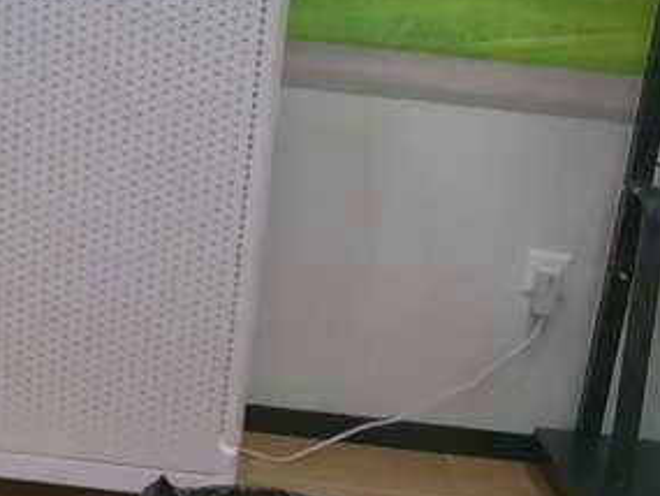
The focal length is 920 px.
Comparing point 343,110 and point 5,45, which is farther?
point 343,110

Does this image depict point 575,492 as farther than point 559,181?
No

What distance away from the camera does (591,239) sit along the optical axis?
5.980 feet

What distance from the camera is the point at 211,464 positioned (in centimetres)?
134.5

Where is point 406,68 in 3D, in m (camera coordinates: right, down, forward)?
(0.140, -0.332, 1.768)

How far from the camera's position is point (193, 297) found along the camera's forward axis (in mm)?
1310

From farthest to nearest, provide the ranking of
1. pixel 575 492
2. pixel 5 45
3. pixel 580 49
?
pixel 580 49, pixel 575 492, pixel 5 45

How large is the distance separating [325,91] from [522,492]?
0.846 meters

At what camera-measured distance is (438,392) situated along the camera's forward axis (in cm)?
185.9

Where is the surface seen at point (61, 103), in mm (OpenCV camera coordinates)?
(-371, -198, 1267)

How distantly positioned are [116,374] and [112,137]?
341 mm

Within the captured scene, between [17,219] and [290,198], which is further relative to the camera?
[290,198]

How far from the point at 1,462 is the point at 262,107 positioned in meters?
0.658

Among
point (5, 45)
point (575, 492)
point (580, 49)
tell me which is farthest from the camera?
point (580, 49)

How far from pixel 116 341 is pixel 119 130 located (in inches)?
11.86

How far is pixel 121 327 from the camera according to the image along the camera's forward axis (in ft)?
4.306

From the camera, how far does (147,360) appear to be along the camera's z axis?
1320mm

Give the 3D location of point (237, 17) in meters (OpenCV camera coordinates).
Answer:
(-0.126, -0.307, 1.260)

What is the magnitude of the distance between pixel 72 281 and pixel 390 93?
0.753 m

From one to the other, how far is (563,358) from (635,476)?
0.992 feet

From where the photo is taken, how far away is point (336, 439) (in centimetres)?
185.0

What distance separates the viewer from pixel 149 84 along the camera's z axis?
4.156ft

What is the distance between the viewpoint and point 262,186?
1288mm
